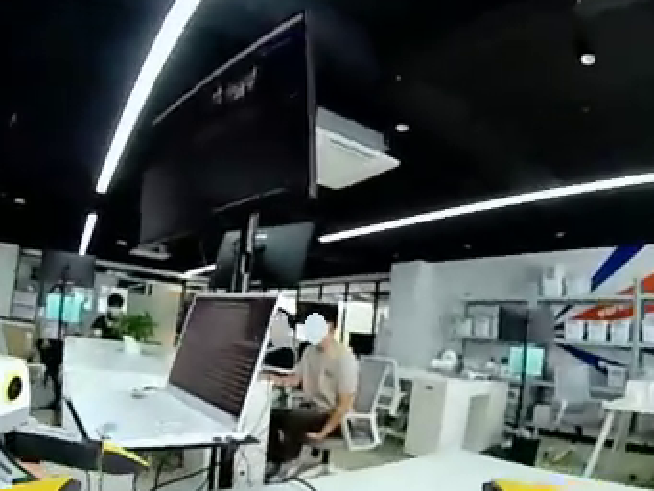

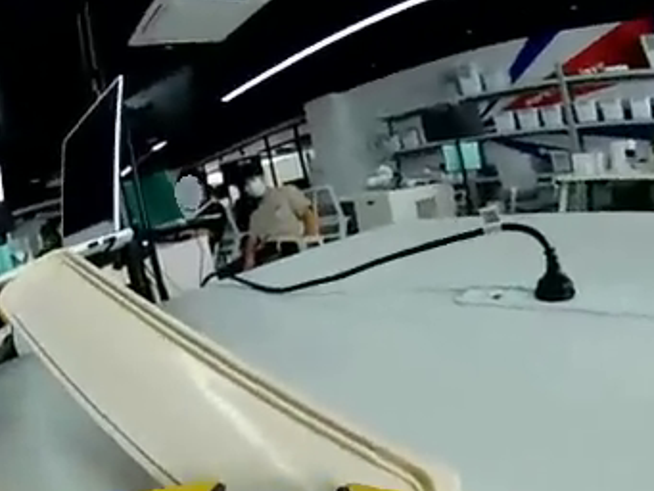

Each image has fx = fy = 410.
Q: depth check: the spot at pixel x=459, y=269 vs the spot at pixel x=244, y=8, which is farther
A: the spot at pixel x=244, y=8
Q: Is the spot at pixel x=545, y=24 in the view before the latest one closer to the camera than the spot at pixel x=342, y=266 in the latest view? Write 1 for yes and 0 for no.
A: 0
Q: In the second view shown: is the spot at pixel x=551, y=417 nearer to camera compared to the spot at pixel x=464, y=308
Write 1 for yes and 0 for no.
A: 1
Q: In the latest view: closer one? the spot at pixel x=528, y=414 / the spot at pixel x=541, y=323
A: the spot at pixel x=528, y=414
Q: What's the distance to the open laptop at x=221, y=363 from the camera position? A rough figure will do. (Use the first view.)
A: roughly 0.7 m
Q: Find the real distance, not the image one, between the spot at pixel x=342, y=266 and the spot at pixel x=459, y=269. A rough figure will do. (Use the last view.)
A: roughly 0.2 m
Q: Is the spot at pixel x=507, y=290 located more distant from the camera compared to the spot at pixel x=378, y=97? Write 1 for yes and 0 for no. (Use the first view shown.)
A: 1
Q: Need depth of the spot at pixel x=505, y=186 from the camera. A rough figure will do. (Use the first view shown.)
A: roughly 4.2 m
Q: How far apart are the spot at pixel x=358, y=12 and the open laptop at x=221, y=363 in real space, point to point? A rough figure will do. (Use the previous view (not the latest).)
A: roughly 2.3 m
